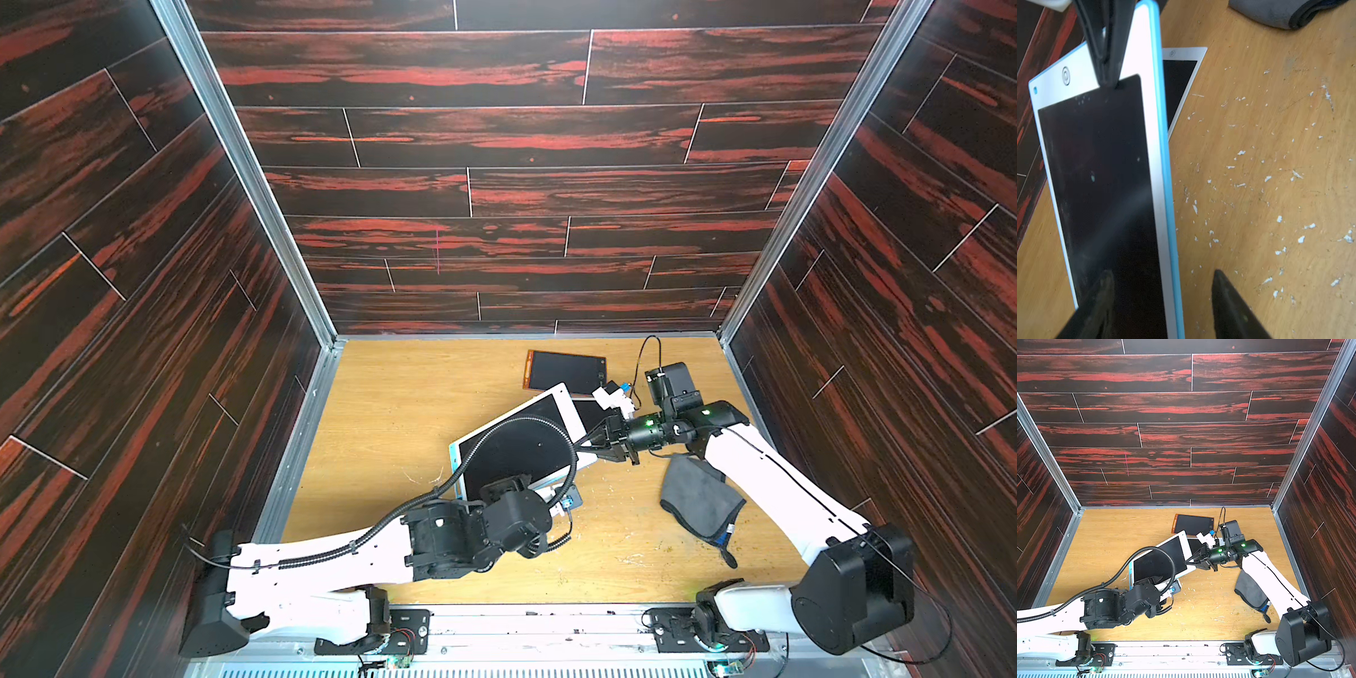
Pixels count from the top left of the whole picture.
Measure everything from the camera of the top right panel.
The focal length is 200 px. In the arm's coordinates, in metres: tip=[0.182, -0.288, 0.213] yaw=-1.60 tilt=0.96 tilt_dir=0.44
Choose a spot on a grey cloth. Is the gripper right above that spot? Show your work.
Grey cloth: at (1295, 1)
Where the gripper would land: (1173, 275)
Error right in the image ≈ 0.113 m
Error up in the image ≈ 0.302 m
Image right, in the arm's axes = (cos(yaw), sin(yaw)) = (cos(-1.60), sin(-1.60)) = (-0.029, -1.000)
Image up, in the arm's axes = (-sin(yaw), cos(yaw)) = (1.000, -0.029)
Move = error right · image right + error up · image up = 0.113 · (-0.029, -1.000) + 0.302 · (1.000, -0.029) = (0.299, -0.122) m
Target = tip + move = (0.182, -0.288) + (0.299, -0.122) = (0.481, -0.410) m
Distance to move = √(0.299² + (-0.122)²) = 0.323 m
Lined up (within 0.02 m)? 0.323 ≥ 0.02, so no
